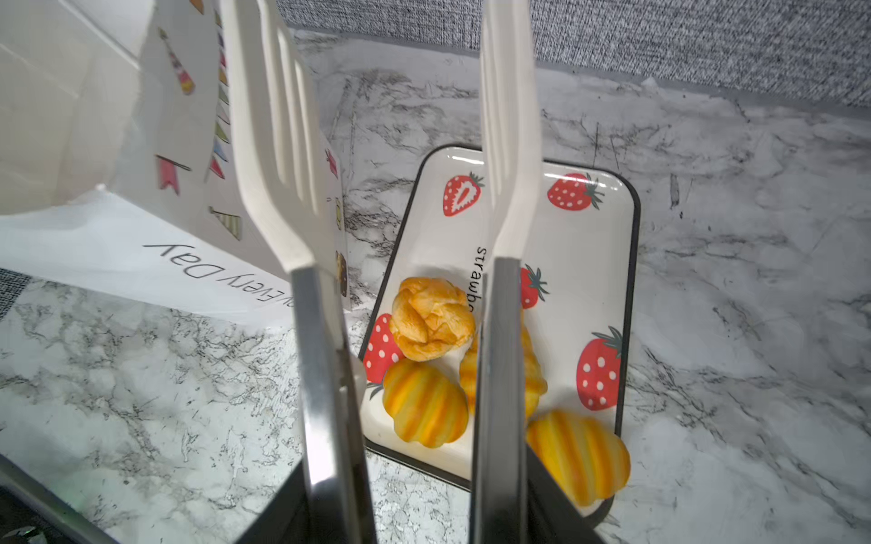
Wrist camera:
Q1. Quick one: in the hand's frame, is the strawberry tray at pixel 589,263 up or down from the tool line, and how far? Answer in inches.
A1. You'd move 2.8 inches down.

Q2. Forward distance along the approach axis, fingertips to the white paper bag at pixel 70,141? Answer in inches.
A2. 6.4 inches along the approach axis.

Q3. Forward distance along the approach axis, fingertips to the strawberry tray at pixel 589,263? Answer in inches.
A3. 9.8 inches along the approach axis.

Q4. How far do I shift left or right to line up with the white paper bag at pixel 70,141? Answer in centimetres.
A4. That's 24.0 centimetres left.

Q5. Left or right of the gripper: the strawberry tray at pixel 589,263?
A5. For the strawberry tray at pixel 589,263, it's right.

